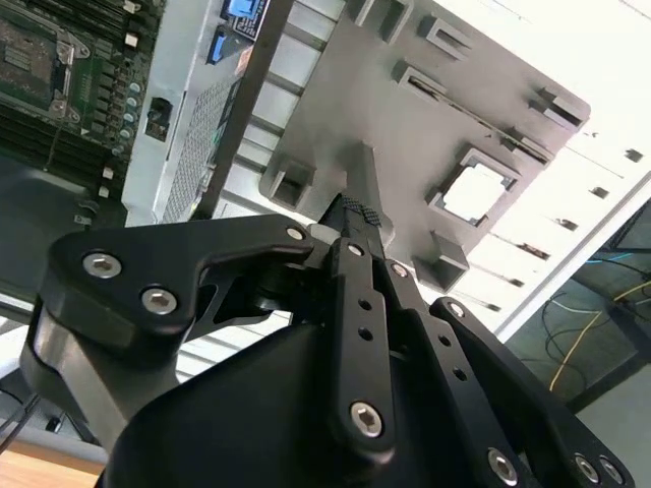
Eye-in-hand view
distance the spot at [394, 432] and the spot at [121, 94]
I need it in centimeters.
Roughly 34.8 cm in a straight line.

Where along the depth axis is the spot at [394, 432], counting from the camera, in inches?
It's roughly 2.6 in from the lens.

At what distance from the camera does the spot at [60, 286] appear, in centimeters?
The depth is 6.8 cm.

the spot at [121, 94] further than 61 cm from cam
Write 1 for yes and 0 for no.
0

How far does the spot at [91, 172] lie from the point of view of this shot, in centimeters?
Close to 36.2 cm.

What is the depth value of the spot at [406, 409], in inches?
Somewhere near 3.2 in.

